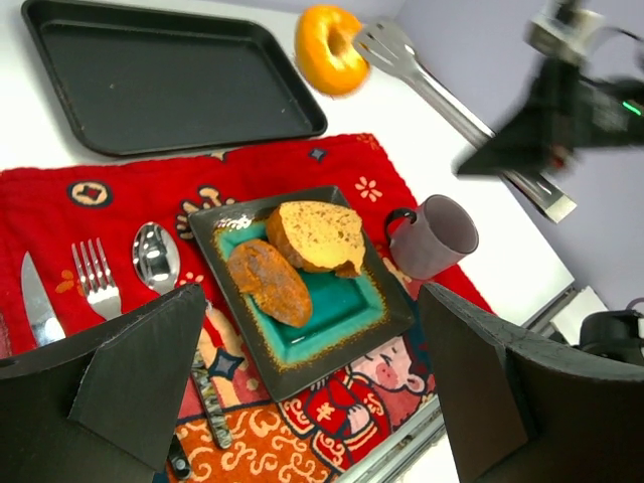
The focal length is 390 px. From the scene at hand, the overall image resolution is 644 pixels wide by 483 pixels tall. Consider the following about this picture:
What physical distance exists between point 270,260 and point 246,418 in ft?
0.482

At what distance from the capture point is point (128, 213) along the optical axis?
376 mm

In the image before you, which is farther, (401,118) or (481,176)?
(401,118)

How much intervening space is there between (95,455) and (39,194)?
35.0cm

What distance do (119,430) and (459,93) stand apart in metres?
0.922

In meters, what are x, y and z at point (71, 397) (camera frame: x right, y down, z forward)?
(-0.046, 0.027, 0.071)

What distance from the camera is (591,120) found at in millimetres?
328

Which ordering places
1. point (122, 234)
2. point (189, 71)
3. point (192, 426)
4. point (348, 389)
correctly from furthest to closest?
point (189, 71)
point (348, 389)
point (122, 234)
point (192, 426)

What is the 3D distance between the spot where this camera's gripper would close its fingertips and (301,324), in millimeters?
259

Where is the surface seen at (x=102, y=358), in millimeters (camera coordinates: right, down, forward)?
(-46, 23, 81)

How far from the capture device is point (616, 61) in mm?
645

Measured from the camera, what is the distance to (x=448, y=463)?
42.4cm

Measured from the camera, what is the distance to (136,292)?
1.154 feet

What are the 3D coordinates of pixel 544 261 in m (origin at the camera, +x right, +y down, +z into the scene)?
(0.413, 0.026, 0.733)

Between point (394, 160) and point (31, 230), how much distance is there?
0.512 metres

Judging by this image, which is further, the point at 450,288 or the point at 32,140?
the point at 450,288

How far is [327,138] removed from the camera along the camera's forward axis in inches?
22.86

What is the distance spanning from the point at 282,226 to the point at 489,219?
0.456 m

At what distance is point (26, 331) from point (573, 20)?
1.698 feet

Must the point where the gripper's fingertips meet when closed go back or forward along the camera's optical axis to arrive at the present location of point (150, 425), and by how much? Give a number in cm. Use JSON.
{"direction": "back", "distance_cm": 4.7}

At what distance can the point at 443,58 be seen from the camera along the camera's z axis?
864mm

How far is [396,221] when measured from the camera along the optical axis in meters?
0.553

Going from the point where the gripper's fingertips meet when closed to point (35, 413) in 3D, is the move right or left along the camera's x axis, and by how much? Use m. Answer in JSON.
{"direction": "left", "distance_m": 0.040}

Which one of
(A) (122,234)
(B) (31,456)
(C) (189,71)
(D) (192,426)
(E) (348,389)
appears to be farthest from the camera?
(C) (189,71)

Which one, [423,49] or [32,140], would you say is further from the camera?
[423,49]

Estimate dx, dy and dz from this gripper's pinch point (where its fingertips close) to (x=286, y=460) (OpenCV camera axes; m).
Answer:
(-0.028, 0.171, 0.193)

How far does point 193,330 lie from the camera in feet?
0.443
